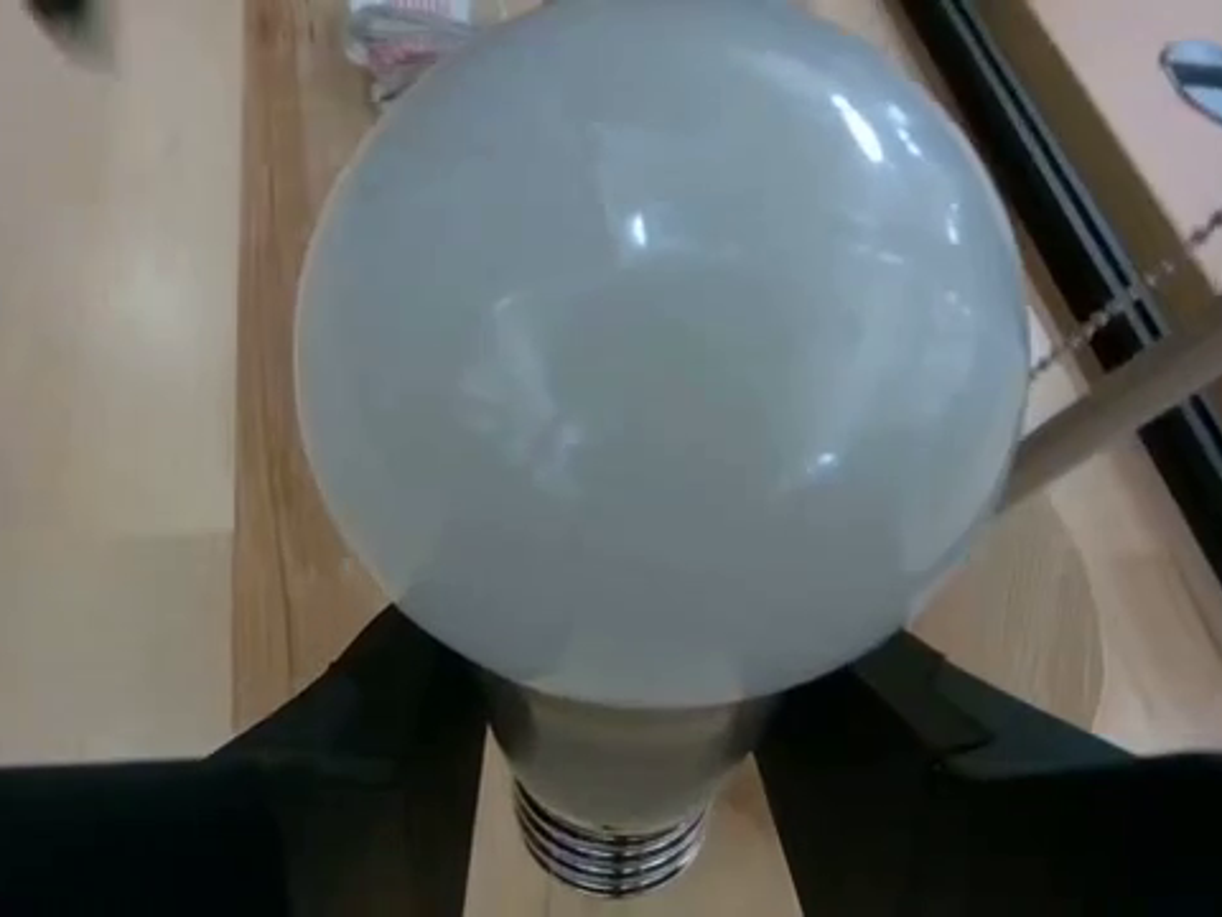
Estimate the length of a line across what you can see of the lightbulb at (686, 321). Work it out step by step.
Real span: about 5.9 cm
Opposite edges: (414, 623), (907, 77)
Span in the image = sqrt((907 - 414)^2 + (623 - 77)^2) = 736 px
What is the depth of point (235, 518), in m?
0.234
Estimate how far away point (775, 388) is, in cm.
5.7
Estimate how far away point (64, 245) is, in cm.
26.5
